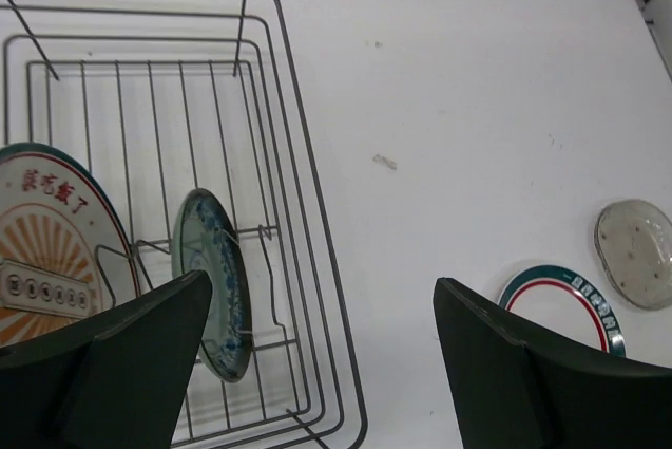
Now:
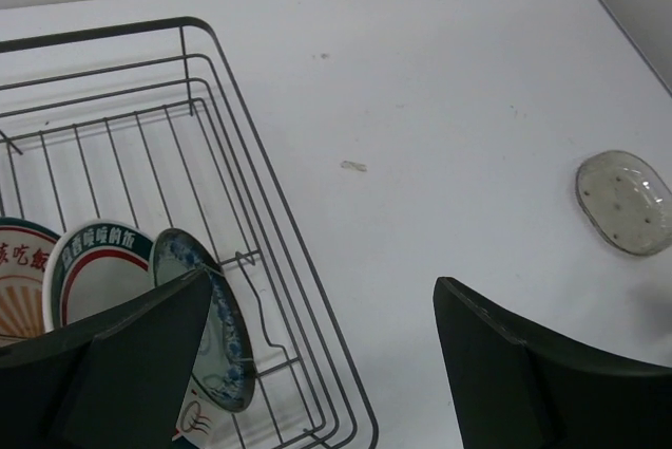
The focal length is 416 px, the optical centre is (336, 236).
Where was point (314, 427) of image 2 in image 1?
[299, 410]
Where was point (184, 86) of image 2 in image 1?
[234, 45]
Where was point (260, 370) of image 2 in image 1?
[256, 344]
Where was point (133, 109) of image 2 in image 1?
[178, 57]
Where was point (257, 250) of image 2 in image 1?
[276, 226]
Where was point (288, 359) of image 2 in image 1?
[286, 339]
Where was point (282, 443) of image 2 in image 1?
[265, 419]
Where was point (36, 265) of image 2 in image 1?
[60, 197]
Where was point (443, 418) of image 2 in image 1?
[424, 427]
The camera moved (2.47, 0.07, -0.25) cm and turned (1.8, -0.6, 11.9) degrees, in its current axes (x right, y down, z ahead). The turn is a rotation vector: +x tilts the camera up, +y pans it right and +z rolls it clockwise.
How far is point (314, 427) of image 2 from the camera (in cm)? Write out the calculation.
In image 1: (299, 410)
Lens distortion: small
With the camera's turn undone = (299, 410) rotated by (-1.8, 0.6, -11.9) degrees = (341, 429)
Disparity in x = 341 − 314 = 27 px
Pixels from centre = 341 − 336 = 5 px
Depth = (focal length × move right − pixels from centre × move ahead) ÷ disparity = (416 × 2.47 − 5 × (-0.25)) ÷ 27 = (1027.52 − (-1.25)) ÷ 27 = 1028.77 ÷ 27 = 38.1 cm
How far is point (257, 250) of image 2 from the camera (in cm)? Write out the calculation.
In image 1: (276, 226)
Lens distortion: small
With the camera's turn undone = (276, 226) rotated by (-1.8, 0.6, -11.9) degrees = (281, 251)
Disparity in x = 281 − 257 = 24 px
Pixels from centre = 281 − 336 = -55 px
Depth = (focal length × move right − pixels from centre × move ahead) ÷ disparity = (416 × 2.47 − (-55) × (-0.25)) ÷ 24 = (1027.52 − 13.75) ÷ 24 = 1013.77 ÷ 24 = 42.2 cm
